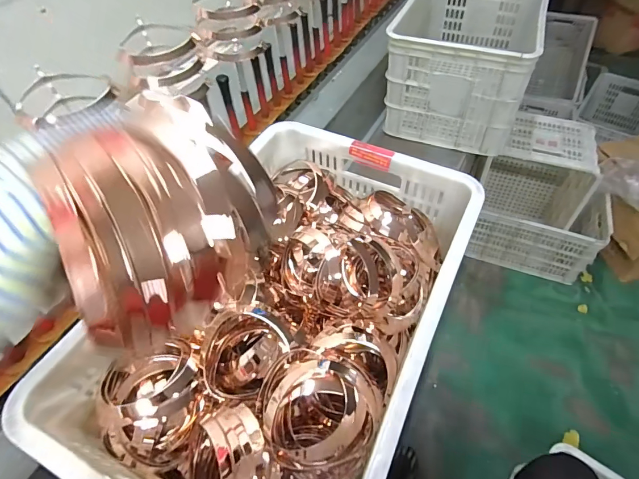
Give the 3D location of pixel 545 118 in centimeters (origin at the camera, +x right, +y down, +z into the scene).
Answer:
(81.6, -43.3, 132.8)

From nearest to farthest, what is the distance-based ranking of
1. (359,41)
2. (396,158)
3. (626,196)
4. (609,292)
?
1. (396,158)
2. (359,41)
3. (626,196)
4. (609,292)

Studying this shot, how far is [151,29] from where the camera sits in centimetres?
60.9

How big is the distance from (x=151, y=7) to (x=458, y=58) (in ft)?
2.397

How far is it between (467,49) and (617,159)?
91.5 centimetres

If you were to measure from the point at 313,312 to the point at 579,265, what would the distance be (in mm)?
1335

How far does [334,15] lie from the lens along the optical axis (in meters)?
0.997

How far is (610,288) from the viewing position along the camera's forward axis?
1499 millimetres

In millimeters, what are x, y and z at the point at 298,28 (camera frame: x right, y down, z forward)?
(-43, -474, 866)

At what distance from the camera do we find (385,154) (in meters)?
0.593

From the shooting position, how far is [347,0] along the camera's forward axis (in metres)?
1.031

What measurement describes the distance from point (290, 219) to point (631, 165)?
1387 mm

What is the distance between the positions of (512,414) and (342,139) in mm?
1094

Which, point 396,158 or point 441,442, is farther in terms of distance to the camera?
point 441,442

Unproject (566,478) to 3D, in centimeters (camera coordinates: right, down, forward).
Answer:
(31.8, 30.7, 47.5)

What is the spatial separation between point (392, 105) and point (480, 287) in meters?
0.938

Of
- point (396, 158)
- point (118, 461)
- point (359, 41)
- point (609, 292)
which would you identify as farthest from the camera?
point (609, 292)

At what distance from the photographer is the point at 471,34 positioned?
1238 mm

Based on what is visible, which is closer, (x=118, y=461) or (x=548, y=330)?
(x=118, y=461)

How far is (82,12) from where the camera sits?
843mm

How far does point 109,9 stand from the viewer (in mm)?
879

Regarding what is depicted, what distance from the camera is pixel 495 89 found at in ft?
2.849

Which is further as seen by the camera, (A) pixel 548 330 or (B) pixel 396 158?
(A) pixel 548 330
